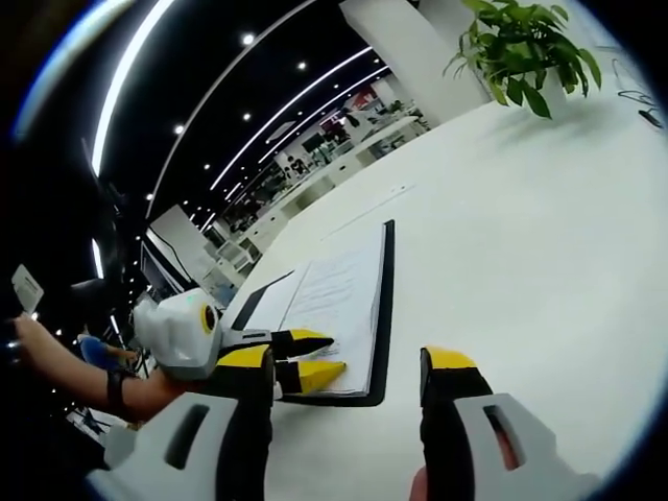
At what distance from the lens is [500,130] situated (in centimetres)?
39.5

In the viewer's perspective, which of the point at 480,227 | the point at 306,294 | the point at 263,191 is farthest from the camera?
the point at 263,191

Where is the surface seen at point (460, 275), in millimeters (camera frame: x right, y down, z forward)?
(124, 20, 206)

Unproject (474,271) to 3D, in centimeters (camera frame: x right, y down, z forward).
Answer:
(13.5, 1.7, 19.6)

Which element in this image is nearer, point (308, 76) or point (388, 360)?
point (388, 360)

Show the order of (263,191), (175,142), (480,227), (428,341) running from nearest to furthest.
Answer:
(428,341)
(480,227)
(175,142)
(263,191)

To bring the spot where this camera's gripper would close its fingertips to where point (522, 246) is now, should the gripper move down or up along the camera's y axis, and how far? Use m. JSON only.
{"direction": "up", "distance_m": 0.071}

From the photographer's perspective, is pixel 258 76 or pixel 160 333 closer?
pixel 160 333

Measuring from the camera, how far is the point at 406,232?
34.2cm

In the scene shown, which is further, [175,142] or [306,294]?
[175,142]

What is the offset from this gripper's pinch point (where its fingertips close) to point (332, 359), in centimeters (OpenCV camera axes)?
(-1.5, 5.1, 9.4)

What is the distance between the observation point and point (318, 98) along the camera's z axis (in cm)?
516.4

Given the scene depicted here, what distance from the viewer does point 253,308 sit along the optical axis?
530 mm

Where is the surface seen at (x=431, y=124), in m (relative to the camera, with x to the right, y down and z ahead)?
(1.208, -1.770, 2.430)

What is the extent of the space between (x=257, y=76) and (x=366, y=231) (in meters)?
4.135

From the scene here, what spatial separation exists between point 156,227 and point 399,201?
4.981m

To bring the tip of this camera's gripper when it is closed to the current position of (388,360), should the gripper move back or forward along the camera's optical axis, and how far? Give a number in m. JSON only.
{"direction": "forward", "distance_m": 0.061}

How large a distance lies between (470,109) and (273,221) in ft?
9.575

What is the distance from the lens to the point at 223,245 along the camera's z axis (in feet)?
10.270

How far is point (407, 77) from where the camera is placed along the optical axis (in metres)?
1.897

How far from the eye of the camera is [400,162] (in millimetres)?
715

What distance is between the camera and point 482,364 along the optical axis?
125mm

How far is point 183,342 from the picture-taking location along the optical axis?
0.136 metres

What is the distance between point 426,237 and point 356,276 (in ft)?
0.380

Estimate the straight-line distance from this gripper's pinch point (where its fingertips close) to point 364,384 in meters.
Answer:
0.071

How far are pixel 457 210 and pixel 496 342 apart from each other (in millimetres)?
218

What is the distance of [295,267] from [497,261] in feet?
1.519
